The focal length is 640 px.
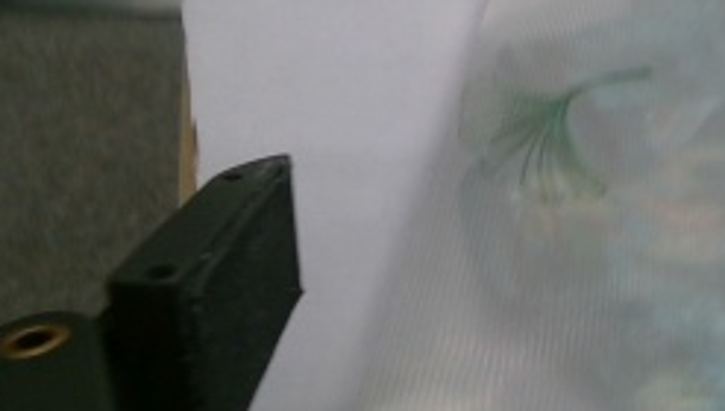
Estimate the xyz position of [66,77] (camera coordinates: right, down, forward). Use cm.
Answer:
(-42.8, -18.9, 100.4)

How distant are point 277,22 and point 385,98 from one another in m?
0.050

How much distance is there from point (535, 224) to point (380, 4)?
4.24 inches

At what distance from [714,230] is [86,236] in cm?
81.3

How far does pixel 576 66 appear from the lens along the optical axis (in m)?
0.205

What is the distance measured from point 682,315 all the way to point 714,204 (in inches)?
1.54

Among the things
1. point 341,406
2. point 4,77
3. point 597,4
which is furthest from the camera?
point 4,77

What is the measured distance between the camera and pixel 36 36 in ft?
3.454

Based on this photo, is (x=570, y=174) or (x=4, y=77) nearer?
(x=570, y=174)

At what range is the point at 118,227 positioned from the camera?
86.2cm

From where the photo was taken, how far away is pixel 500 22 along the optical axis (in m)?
0.226

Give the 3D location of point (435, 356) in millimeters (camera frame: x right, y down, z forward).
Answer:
(18, 36, 154)

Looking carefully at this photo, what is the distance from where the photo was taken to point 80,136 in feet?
3.091

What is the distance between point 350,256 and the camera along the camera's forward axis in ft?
0.564

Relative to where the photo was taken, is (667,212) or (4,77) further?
(4,77)

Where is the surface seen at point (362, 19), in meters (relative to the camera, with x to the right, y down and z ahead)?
(0.001, -0.067, 0.228)

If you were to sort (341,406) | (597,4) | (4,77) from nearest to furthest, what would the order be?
1. (341,406)
2. (597,4)
3. (4,77)

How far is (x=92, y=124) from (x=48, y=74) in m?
0.123

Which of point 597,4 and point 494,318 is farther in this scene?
point 597,4

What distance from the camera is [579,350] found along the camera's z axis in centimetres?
15.1

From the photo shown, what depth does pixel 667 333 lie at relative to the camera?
5.96 inches

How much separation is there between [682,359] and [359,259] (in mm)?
85

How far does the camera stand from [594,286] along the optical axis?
0.526 ft
